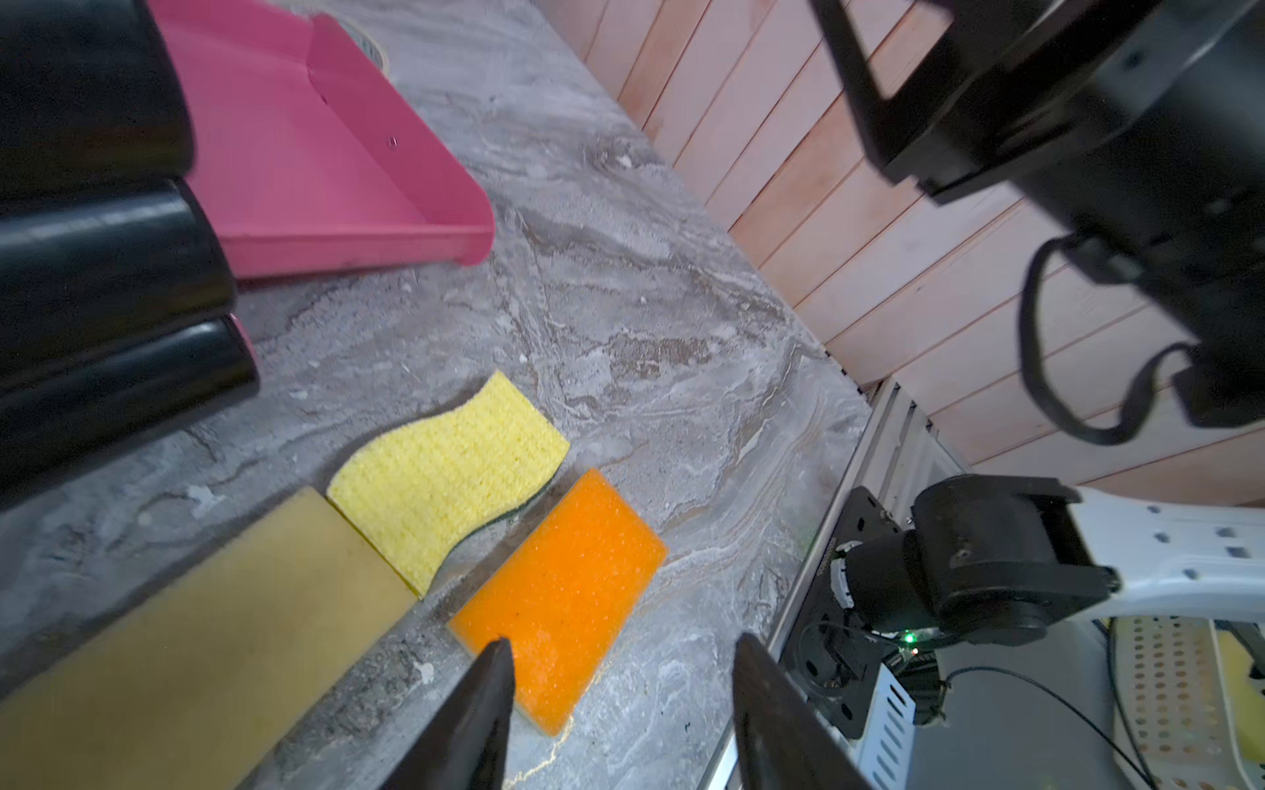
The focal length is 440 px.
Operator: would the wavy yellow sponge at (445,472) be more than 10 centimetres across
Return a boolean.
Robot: False
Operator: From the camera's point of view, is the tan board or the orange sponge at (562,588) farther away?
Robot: The orange sponge.
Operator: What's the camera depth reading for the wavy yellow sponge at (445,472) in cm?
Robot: 22.7 centimetres.
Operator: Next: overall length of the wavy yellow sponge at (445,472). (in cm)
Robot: 10.6 centimetres.
